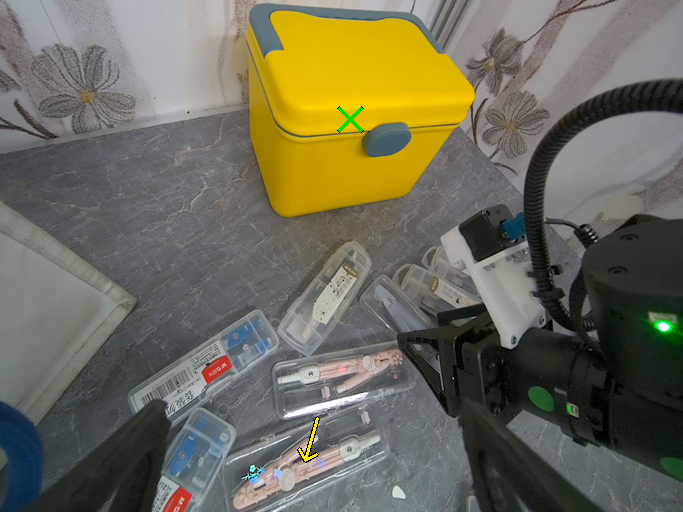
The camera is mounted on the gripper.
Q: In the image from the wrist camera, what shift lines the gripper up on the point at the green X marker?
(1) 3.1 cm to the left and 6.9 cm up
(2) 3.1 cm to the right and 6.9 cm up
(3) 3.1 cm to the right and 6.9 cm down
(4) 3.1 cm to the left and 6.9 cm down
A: (2) 3.1 cm to the right and 6.9 cm up
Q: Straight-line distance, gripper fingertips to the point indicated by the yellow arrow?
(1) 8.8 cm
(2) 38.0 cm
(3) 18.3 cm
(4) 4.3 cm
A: (3) 18.3 cm
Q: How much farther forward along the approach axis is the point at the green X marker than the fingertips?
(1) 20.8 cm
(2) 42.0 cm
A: (1) 20.8 cm
